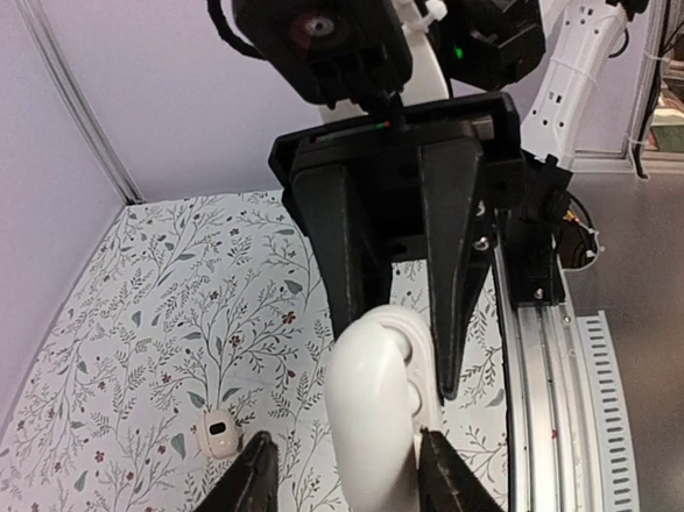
> Is the spot at pixel <269, 346> at less than 30 cm from the camera? Answer in JSON.
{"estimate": false}
> So how far away from us is the spot at pixel <241, 229> in this picture in cm? Answer in JSON.
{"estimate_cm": 63.0}
> Could you check if the spot at pixel <361, 140> is closer to the camera than 7 cm? Answer in JSON.
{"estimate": false}
